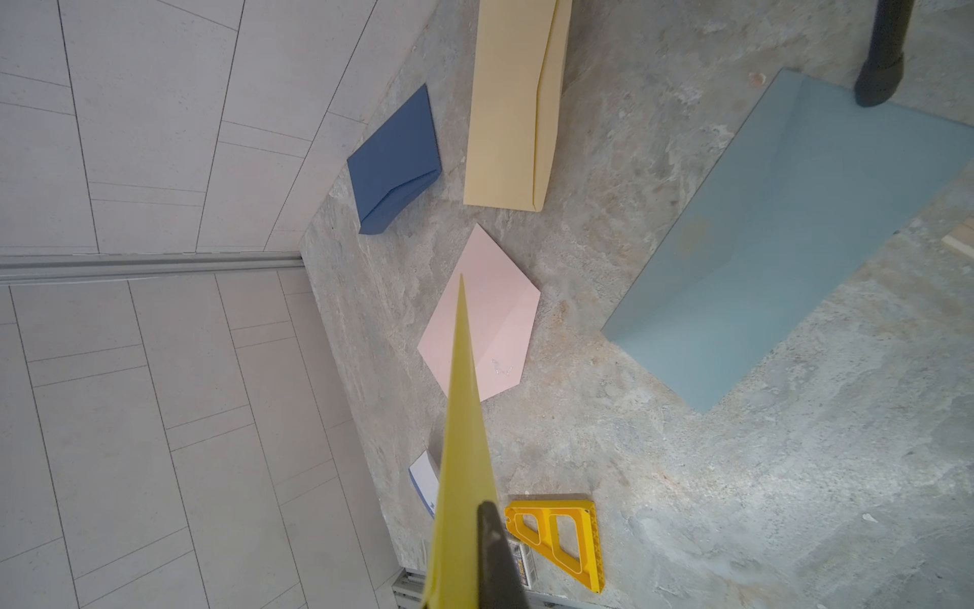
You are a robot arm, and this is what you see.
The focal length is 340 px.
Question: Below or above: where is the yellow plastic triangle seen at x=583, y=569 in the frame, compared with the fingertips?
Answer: Below

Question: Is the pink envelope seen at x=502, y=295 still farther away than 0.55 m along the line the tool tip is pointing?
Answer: No

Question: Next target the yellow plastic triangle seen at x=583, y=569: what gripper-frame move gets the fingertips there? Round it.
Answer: 0.13 m right, 0.33 m down, 0.18 m forward

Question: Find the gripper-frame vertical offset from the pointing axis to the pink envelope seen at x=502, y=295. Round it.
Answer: 0.08 m down

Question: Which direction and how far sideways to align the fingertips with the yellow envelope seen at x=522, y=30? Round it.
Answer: 0.05 m right

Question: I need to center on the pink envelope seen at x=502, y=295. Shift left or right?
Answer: Right

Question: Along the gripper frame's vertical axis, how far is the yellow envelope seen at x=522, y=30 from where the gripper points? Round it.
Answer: 0.18 m up

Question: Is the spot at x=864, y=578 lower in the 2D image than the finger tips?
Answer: Yes

